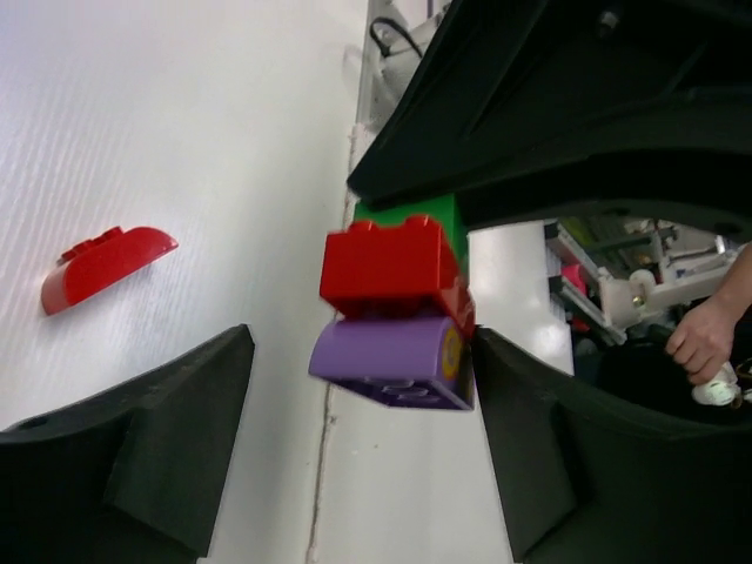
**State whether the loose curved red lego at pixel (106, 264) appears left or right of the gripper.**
left

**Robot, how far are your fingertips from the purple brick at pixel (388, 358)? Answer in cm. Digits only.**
4

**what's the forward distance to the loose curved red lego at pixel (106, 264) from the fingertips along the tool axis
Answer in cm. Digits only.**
7

